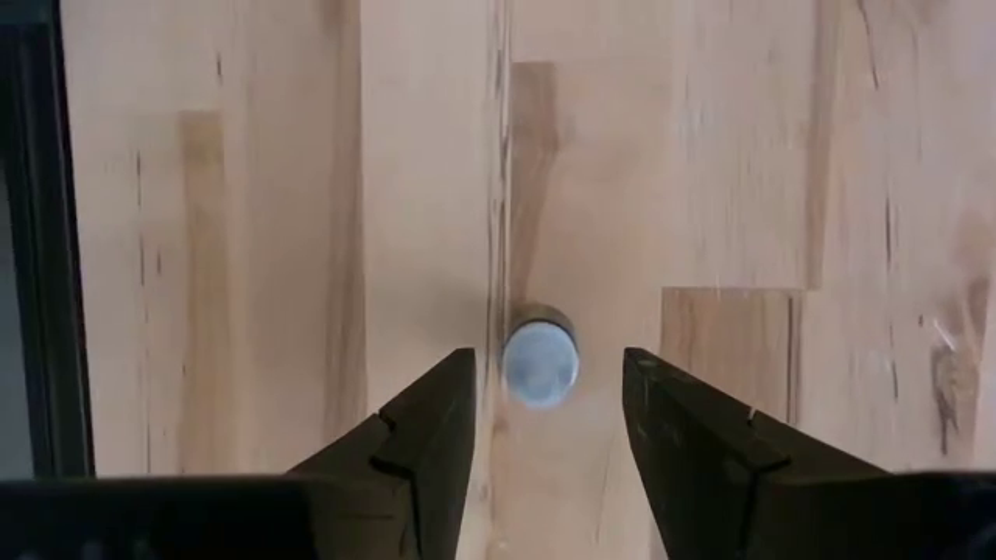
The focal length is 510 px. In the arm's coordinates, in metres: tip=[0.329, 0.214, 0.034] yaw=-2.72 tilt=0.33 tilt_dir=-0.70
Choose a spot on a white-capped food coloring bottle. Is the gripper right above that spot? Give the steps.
White-capped food coloring bottle: pixel (540, 358)
Spot straight below the gripper: (553, 363)
Error right in the image ~ -0.003 m
Error up in the image ~ 0.001 m
Image right, in the arm's axes = (cos(yaw), sin(yaw)) = (cos(-2.72), sin(-2.72)) = (-0.912, -0.409)
Image up, in the arm's axes = (-sin(yaw), cos(yaw)) = (0.409, -0.912)
Move = error right * image right + error up * image up = -0.003 * (-0.912, -0.409) + 0.001 * (0.409, -0.912) = (0.003, 0.000) m
New position = tip + move = (0.329, 0.214) + (0.003, 0.000) = (0.332, 0.214) m
Distance to move = sqrt(0.003**2 + 0.000**2) = 0.003 m
Lined up (within 0.02 m)? 0.003 < 0.02, so yes
